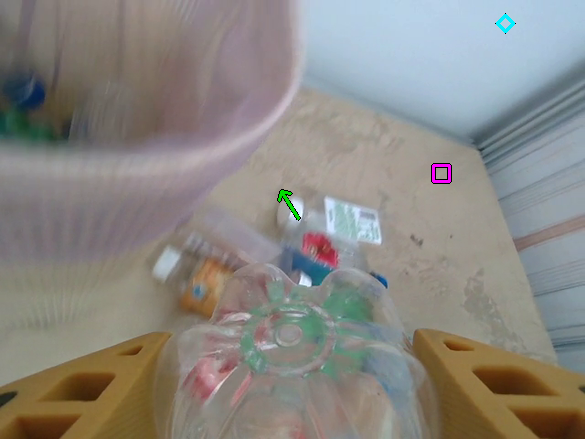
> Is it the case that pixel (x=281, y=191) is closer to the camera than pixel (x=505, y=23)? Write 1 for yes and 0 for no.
1
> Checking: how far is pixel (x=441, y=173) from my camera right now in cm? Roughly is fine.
74 centimeters, roughly.
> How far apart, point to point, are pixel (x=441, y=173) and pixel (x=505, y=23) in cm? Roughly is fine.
Just about 30 centimeters.
